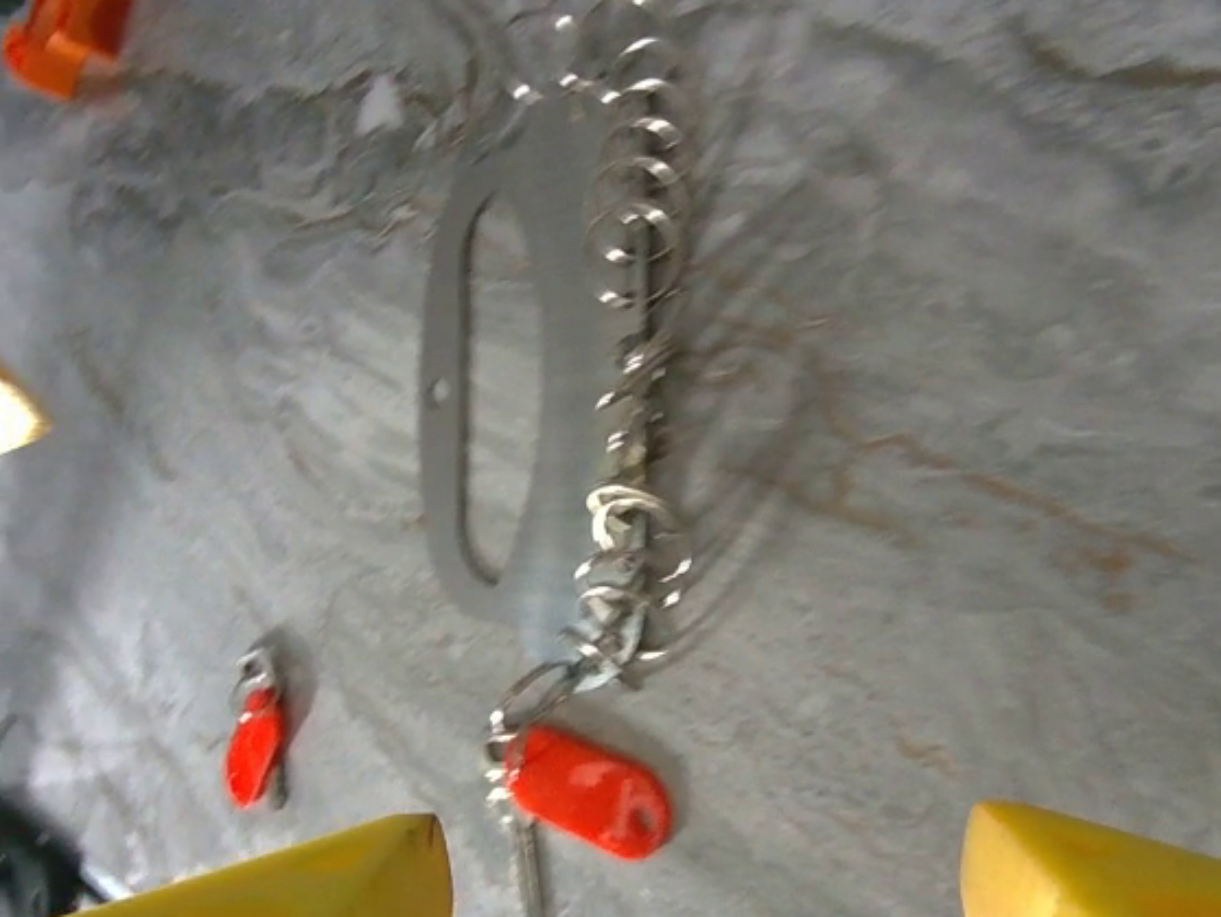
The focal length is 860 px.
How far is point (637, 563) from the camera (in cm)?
19.8
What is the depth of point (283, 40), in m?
0.287
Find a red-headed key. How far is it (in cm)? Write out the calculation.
Position in the image: (594, 793)
Endpoints: (569, 832), (607, 751)
Span in the image = √((607 - 569)² + (832 - 751)²) = 89 px
Physical span ≈ 2.2 cm
Depth = focal length × physical span / span in the image = 860 × 2.2 / 89 = 21.3 cm
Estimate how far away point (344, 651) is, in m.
0.261
